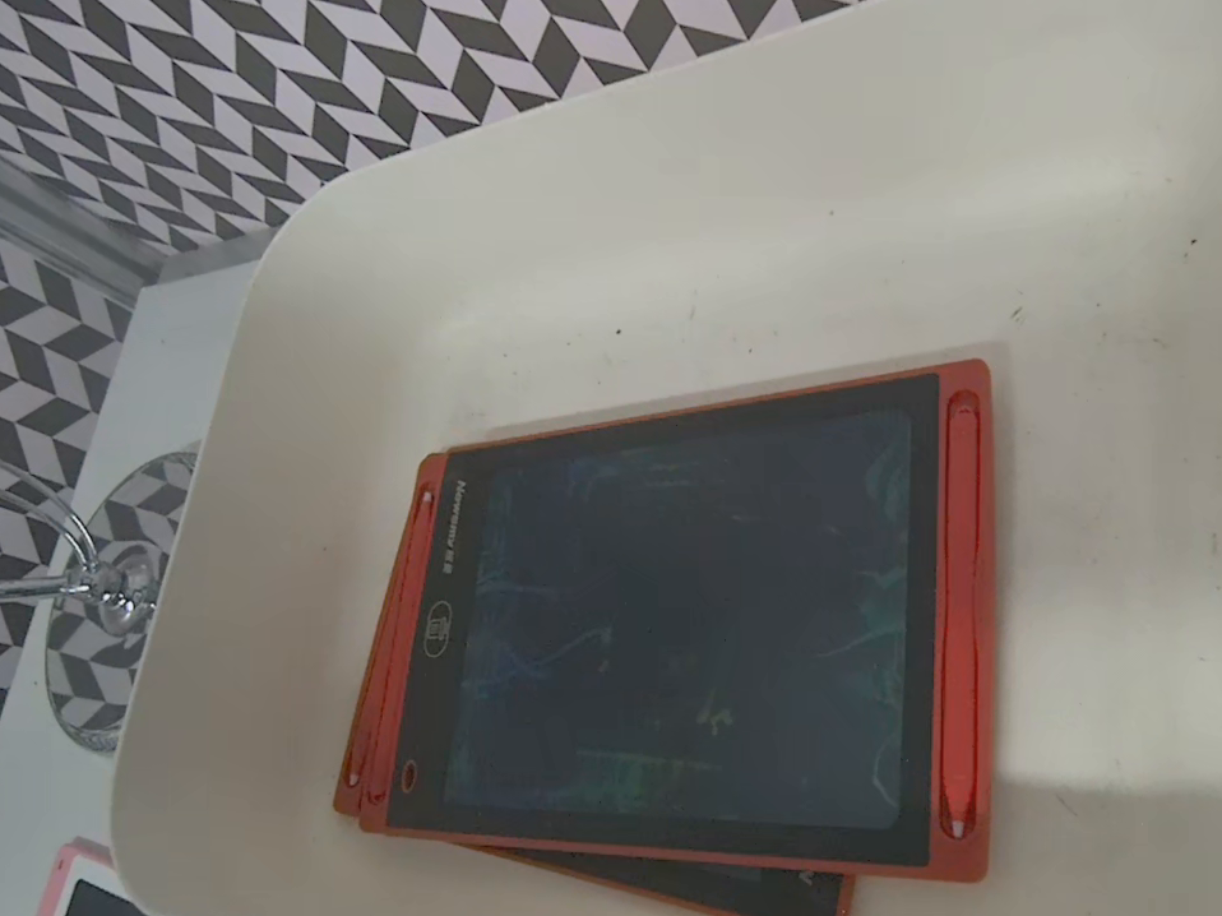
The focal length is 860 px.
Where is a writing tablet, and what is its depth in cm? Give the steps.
Pixel: (681, 641)
Edge pixels: (661, 859), (673, 412)
Size in the image = √((673 - 661)² + (859 - 412)²) = 447 px
Actual size ≈ 14.7 cm
Depth = focal length × actual size / size in the image = 860 × 14.7 / 447 = 28.3 cm
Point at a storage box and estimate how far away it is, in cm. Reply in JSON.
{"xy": [799, 123], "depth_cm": 28.1}
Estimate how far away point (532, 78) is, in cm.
38.9
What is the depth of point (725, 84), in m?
0.276
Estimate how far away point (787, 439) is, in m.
0.297
